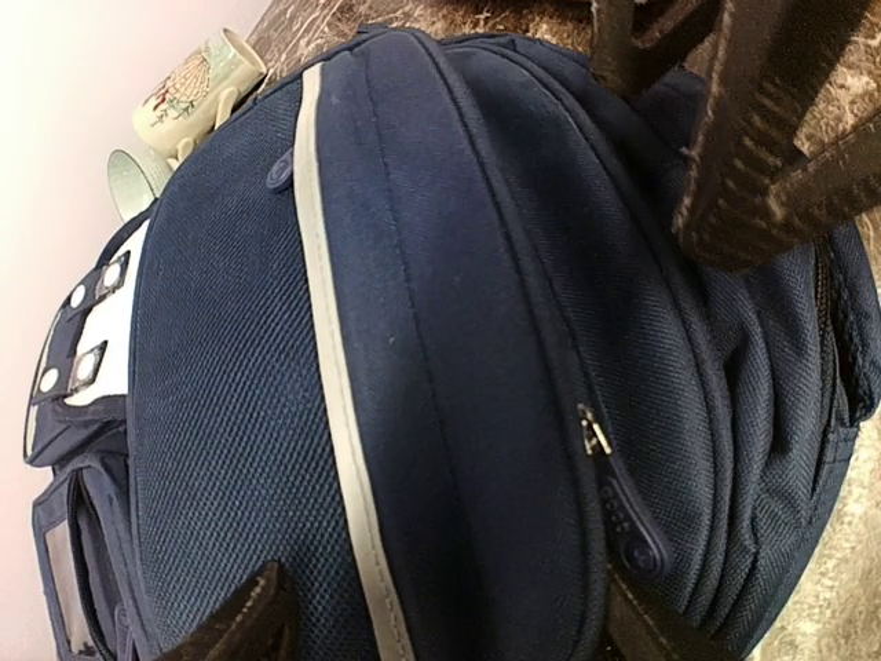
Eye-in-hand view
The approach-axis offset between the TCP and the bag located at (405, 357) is 2.4cm.
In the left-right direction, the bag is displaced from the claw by 0.7cm to the left.
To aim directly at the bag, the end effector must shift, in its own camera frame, up.
